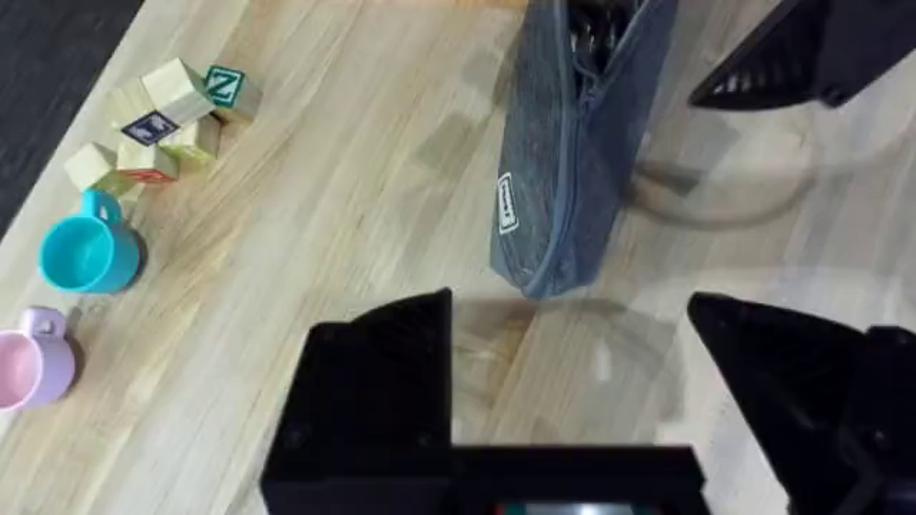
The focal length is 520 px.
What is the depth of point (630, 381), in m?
0.35
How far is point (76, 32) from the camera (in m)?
1.45
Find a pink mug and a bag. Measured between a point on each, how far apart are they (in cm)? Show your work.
Pink mug: at (35, 356), depth ≈ 36.6 cm
Bag: at (564, 158), depth ≈ 29.1 cm
Gap in the image plane ≈ 37.7 cm
Depth gap = 36.6 − 29.1 = 7.5 cm
Total distance = √(gap in the image plane² + depth gap²) = √(37.7² + 7.5²) = 38.4 cm
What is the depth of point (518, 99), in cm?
33.3
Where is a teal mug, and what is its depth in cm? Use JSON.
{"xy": [88, 256], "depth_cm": 39.4}
